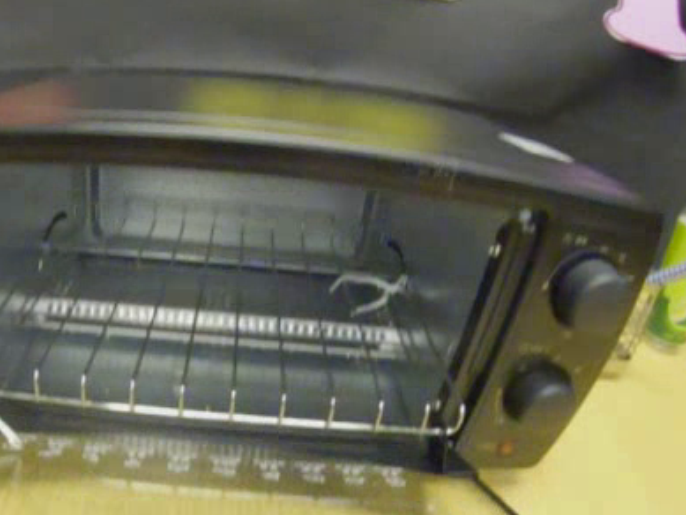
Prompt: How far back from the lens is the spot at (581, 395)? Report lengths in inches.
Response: 11.0 inches

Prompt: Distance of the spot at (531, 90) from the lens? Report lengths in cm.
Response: 74.9 centimeters

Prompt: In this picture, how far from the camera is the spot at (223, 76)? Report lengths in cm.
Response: 67.9 centimeters

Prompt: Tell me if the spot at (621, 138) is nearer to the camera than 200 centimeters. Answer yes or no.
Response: yes

